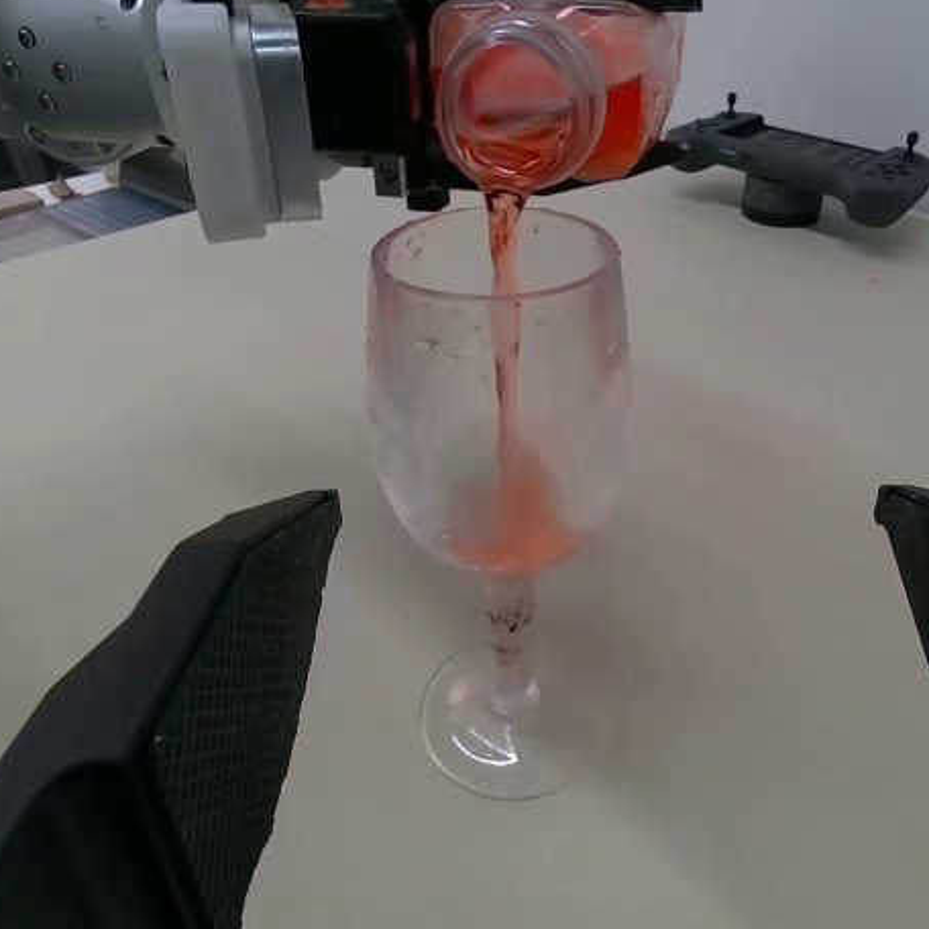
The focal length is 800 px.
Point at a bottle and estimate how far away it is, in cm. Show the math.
Location: (555, 88)
Edge pixels: (557, 1), (557, 182)
Size in pixels = 182 - 1 = 181 px
Real size ~ 4.0 cm
Distance = focal length * real size / size in pixels = 800 * 4.0 / 181 = 17.7 cm
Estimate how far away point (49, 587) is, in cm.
33.3
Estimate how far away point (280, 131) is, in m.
0.189
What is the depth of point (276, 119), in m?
0.188
